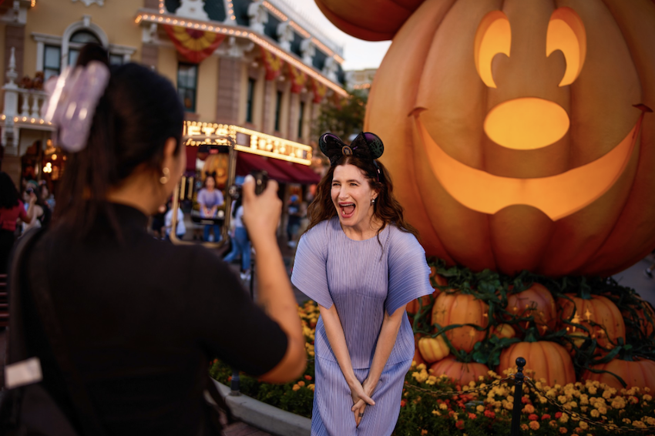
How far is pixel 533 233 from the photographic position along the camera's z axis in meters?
3.71

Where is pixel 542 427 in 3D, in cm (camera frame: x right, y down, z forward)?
(126, 123, 309)

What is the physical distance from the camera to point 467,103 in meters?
3.62

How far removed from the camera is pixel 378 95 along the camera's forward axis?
13.4 ft

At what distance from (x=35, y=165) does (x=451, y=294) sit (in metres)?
14.0

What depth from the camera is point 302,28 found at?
814 inches

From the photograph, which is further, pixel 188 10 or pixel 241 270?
pixel 188 10

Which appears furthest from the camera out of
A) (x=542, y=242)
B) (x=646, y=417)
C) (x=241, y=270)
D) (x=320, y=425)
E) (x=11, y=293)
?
(x=241, y=270)

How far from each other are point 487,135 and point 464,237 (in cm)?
76

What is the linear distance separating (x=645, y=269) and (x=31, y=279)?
15838 mm

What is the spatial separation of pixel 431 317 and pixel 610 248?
4.62 feet

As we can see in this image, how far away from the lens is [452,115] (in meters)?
3.64

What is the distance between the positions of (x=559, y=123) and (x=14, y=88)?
14227mm

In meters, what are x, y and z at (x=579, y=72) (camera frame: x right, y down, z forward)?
(1.70, -0.98, 3.52)

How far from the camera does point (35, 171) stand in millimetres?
14445

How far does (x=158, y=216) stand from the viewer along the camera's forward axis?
9518mm

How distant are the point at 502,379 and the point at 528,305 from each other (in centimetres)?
100

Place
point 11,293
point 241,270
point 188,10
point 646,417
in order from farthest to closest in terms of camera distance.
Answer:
point 188,10 > point 241,270 > point 646,417 > point 11,293

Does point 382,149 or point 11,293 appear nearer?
point 11,293

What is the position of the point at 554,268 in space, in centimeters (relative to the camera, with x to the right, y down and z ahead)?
(172, 38, 399)

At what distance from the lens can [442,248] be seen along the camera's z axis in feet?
13.5

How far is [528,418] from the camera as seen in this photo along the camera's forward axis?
3.25m

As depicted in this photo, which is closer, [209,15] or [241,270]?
[241,270]
